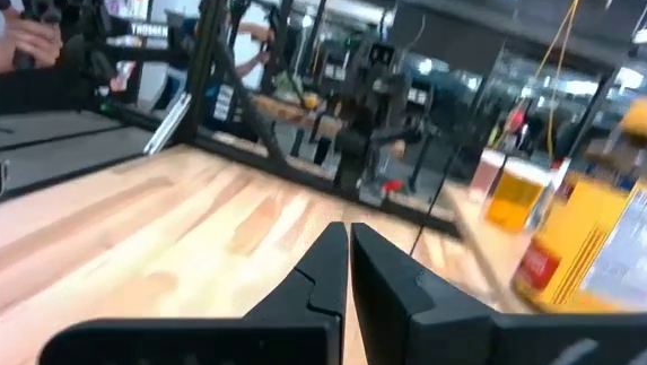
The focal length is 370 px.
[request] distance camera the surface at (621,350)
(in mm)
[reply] Approx. 37 millimetres.
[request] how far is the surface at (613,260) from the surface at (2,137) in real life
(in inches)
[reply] Approx. 132.2 inches.
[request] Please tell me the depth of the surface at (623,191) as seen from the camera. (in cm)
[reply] Approx. 19.4 centimetres.
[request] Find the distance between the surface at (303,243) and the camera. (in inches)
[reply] Approx. 21.5 inches.
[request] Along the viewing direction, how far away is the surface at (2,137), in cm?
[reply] Approx. 252.8 centimetres.
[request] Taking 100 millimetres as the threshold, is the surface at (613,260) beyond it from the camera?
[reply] Yes.
